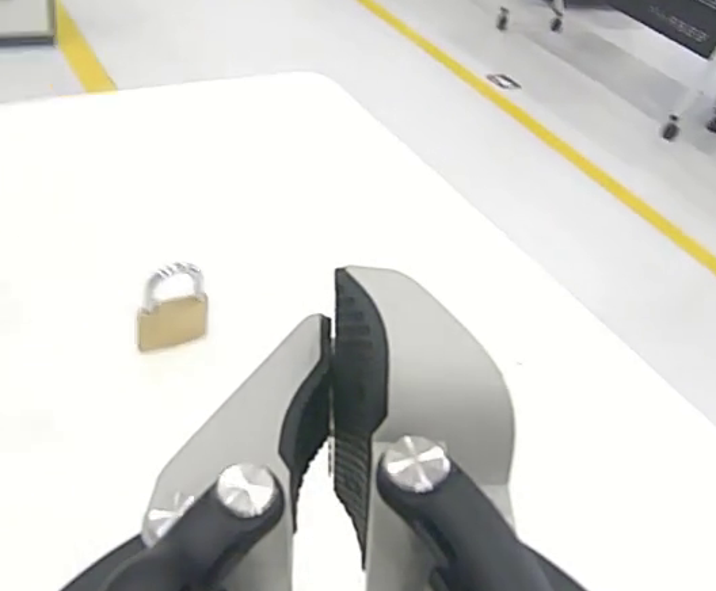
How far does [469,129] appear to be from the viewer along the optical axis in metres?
2.405

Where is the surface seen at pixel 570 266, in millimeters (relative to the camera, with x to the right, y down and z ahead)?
(606, -91, 1900)

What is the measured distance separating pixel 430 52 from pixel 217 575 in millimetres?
3014

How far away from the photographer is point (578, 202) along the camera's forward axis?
2174 mm

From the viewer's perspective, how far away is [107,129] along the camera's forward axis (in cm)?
56.6

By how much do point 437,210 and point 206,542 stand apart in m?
0.515

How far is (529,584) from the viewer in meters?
0.073

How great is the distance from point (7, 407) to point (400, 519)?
0.334 m

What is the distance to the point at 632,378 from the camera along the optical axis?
1.557 feet

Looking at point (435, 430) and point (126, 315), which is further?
point (126, 315)

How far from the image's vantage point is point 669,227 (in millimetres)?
2183

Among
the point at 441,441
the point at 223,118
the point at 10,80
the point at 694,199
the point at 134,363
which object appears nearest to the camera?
the point at 441,441

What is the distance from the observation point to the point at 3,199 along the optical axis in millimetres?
472

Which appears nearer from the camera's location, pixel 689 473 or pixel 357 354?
pixel 357 354

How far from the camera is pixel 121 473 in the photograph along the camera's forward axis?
0.332 m

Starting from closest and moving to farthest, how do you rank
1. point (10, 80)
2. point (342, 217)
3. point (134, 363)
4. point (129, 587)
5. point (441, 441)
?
point (129, 587)
point (441, 441)
point (134, 363)
point (342, 217)
point (10, 80)

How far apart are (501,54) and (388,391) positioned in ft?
10.418

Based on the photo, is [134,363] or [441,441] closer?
[441,441]

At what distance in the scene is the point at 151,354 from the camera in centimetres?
39.3

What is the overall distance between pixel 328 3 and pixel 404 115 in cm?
101.5

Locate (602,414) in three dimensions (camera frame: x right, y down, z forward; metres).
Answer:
(0.163, 0.076, 0.442)

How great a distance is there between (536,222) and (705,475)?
5.503 feet

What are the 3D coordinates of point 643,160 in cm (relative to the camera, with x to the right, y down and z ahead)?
(106.0, -50.8, 249.6)
